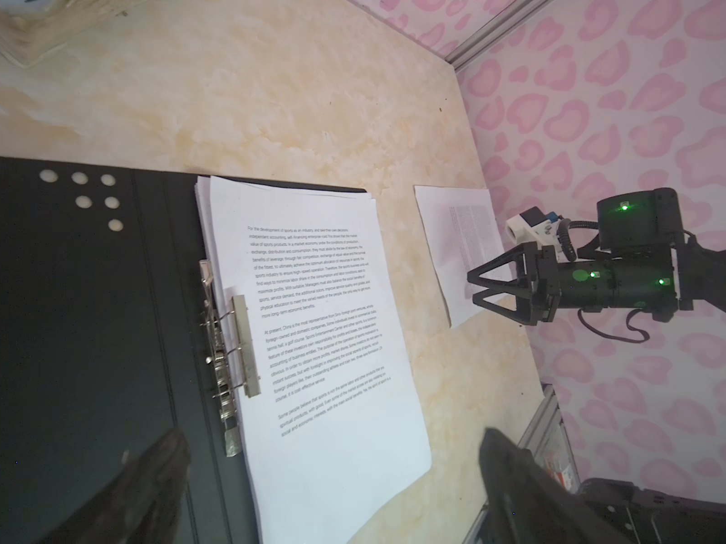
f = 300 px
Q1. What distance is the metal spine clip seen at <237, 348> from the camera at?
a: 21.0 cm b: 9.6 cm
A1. a

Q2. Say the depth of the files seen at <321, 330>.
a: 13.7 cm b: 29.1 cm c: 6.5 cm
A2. b

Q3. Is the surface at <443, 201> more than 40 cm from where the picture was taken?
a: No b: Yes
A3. b

